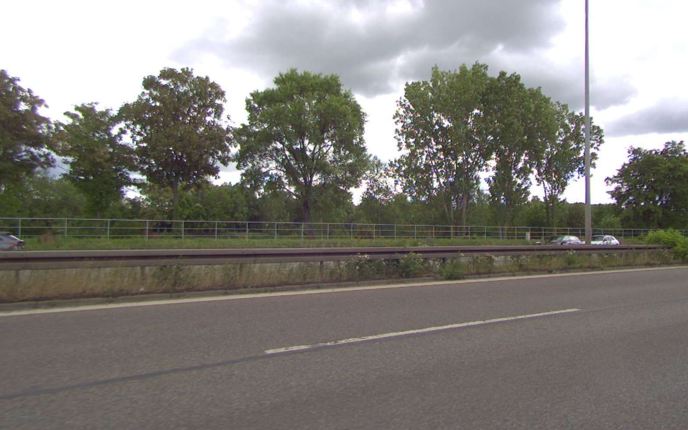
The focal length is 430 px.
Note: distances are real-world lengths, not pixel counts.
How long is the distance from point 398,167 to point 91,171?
30203 mm

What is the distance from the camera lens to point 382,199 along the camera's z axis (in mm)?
43956

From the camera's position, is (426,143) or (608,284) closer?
(608,284)

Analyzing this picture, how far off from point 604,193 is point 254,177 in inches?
2349

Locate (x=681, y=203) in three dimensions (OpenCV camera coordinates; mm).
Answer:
(47330, -1514, 61089)

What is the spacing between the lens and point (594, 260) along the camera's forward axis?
1541cm

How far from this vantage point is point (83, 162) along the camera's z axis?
1022 inches

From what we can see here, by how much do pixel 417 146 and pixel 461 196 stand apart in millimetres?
6959

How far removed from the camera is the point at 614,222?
55.5 metres

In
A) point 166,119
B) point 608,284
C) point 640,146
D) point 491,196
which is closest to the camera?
point 608,284

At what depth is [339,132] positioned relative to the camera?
32.6m

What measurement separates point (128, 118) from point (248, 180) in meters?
9.61

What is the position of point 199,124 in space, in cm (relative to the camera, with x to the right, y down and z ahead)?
(-977, -589, 2906)

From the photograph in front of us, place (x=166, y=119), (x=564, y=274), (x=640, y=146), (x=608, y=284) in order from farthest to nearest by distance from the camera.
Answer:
(x=640, y=146) > (x=166, y=119) > (x=564, y=274) > (x=608, y=284)

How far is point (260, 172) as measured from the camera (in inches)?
1402

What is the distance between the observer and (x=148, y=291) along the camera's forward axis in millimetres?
7640

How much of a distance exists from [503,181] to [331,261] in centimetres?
4670

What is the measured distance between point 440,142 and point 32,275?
41882 millimetres

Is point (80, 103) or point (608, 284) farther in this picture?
point (80, 103)

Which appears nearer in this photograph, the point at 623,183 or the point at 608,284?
the point at 608,284

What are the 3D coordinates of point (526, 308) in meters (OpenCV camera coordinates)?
(3.10, 1.53, 7.35)

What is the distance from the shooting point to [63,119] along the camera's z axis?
26976 millimetres

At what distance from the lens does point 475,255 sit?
12571mm
